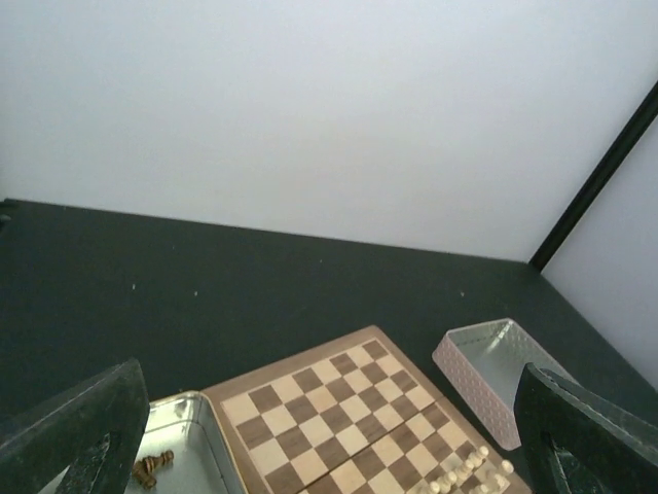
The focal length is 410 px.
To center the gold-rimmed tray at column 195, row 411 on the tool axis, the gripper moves 5.7 inches left and 10.2 inches down.
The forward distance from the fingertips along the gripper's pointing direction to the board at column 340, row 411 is 10.9 inches.
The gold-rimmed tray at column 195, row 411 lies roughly 14.7 inches from the fingertips.
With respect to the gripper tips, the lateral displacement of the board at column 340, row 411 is 0.3 inches right.
